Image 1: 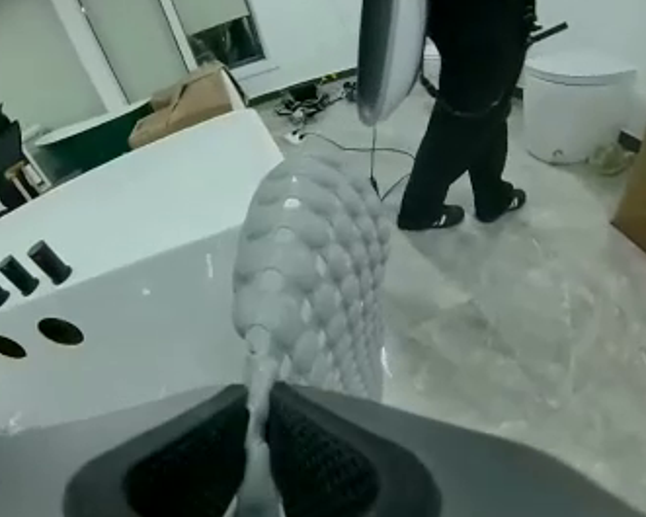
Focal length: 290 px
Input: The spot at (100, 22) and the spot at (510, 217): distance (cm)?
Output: 380.0
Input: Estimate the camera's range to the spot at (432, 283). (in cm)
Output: 102.1
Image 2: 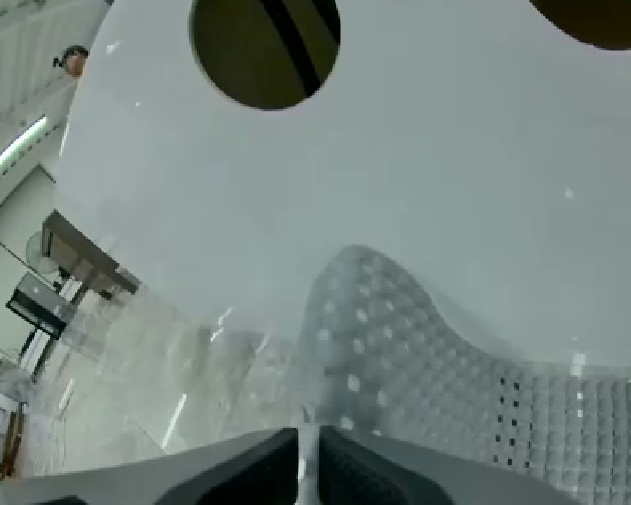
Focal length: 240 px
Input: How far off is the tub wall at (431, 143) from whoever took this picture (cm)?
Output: 16.4
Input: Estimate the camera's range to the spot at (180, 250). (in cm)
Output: 40.8
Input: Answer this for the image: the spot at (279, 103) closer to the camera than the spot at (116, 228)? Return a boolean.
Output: true
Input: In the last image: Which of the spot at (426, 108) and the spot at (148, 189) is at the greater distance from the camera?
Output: spot at (148, 189)
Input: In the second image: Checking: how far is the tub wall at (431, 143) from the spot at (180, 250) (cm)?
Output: 41.1
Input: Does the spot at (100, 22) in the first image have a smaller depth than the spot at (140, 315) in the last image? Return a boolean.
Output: false
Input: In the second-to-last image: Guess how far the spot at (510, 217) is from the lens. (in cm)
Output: 117.6
